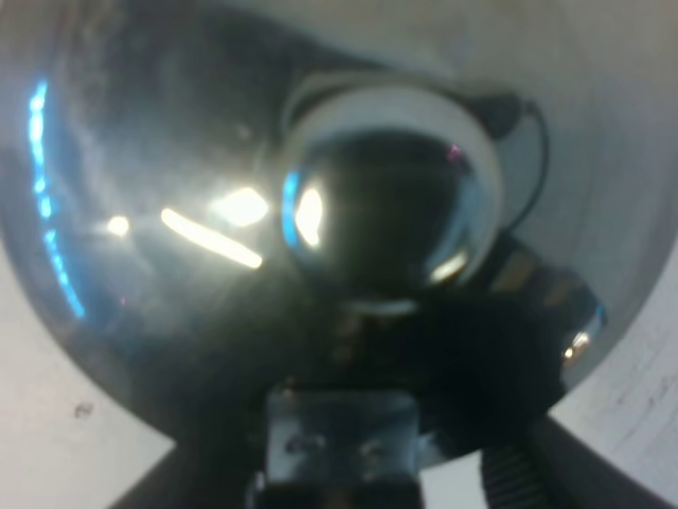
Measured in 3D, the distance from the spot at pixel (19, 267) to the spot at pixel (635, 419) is 16.4 centimetres.
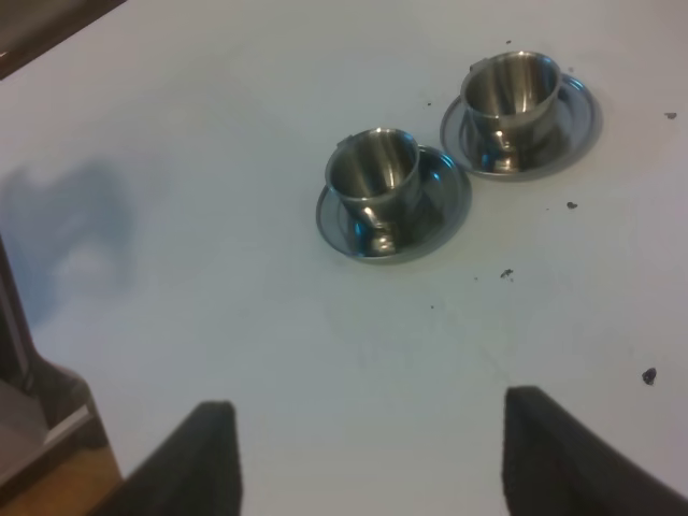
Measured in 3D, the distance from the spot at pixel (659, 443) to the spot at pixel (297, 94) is 35.5 centimetres.
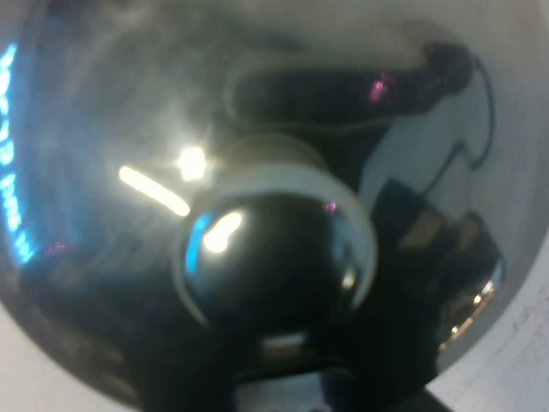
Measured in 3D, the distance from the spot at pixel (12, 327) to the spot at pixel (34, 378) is 1.7 centimetres.
